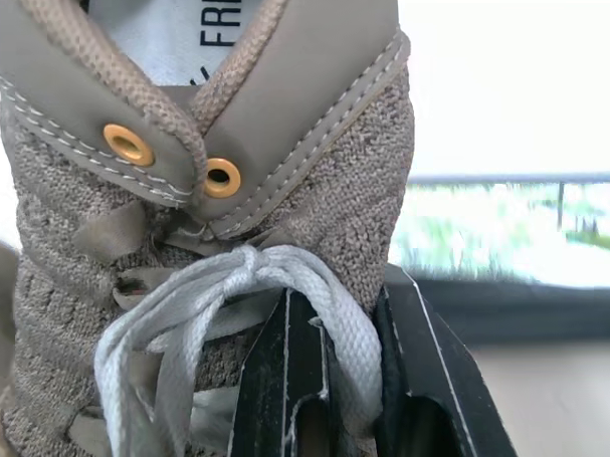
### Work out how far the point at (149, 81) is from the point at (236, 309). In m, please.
0.045 m

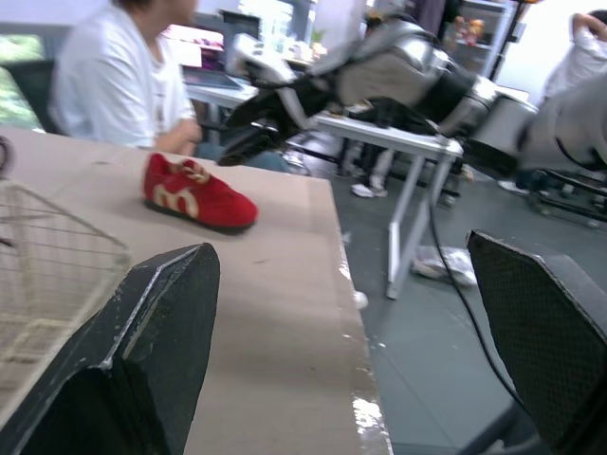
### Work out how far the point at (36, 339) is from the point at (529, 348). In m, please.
0.316 m

